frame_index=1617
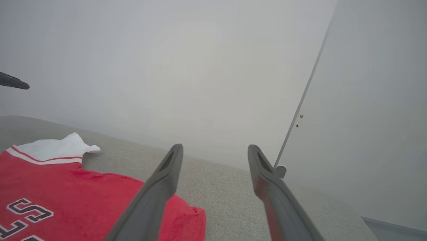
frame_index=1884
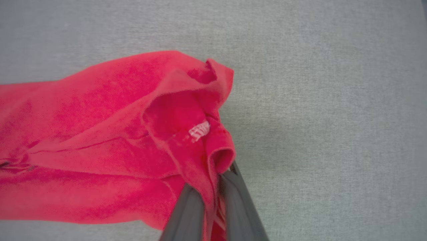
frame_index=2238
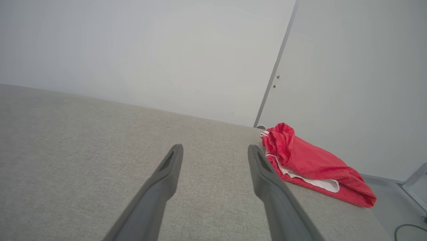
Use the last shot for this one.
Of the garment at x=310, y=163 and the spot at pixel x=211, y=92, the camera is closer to the garment at x=310, y=163.
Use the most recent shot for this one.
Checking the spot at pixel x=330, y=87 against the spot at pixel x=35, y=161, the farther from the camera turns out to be the spot at pixel x=330, y=87.
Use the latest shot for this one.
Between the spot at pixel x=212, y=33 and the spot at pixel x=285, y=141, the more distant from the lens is the spot at pixel x=212, y=33.
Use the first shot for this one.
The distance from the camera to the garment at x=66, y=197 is 0.250 m.
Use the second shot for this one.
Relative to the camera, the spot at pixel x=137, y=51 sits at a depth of 0.167 m.
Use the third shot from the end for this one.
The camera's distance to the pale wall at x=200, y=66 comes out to 0.503 m.
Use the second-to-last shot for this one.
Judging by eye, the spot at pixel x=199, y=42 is 0.169 m from the camera.
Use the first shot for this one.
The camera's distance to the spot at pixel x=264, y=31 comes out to 0.433 m.
